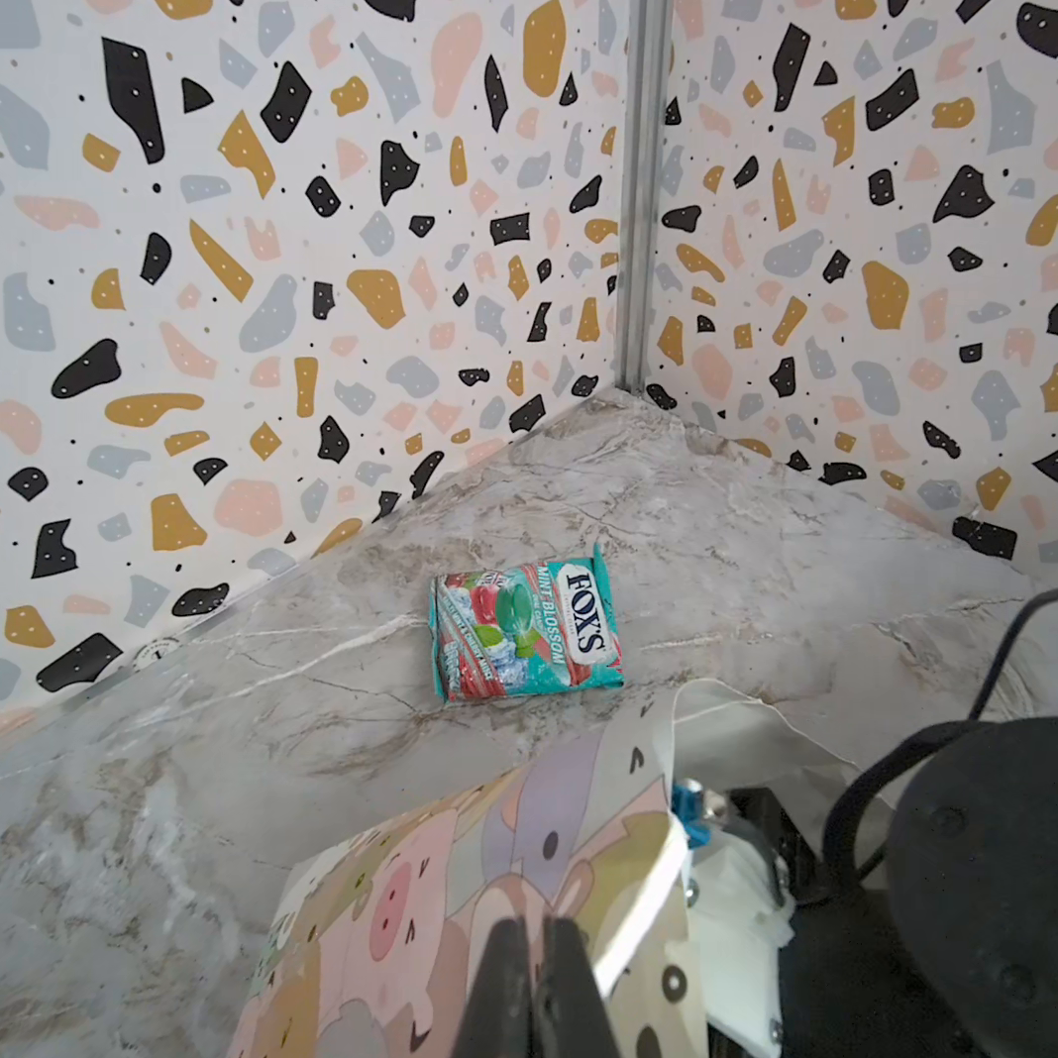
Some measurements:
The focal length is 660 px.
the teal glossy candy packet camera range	0.52 m
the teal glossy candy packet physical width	0.14 m
